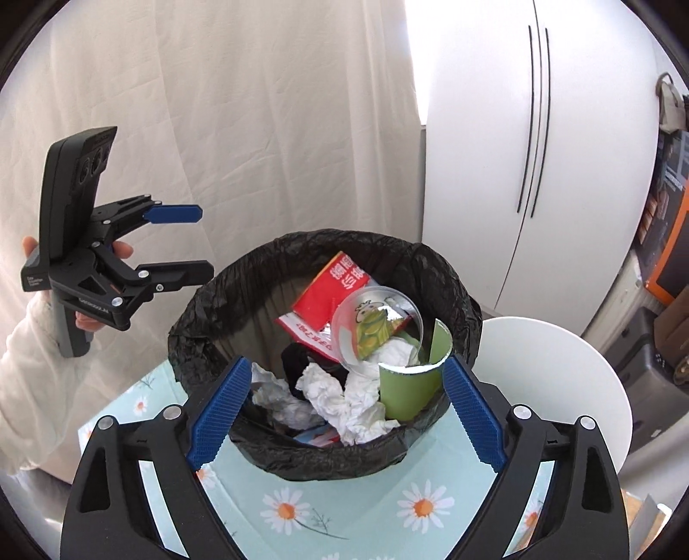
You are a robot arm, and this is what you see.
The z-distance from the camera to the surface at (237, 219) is 62cm.
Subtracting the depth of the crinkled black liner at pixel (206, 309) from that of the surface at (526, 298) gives 84cm.
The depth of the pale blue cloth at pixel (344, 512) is 22cm.
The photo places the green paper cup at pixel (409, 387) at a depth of 19cm.
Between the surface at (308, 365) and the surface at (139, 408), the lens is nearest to the surface at (308, 365).
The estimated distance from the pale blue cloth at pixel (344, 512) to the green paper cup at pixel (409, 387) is 19cm.
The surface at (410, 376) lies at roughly 18cm from the camera.
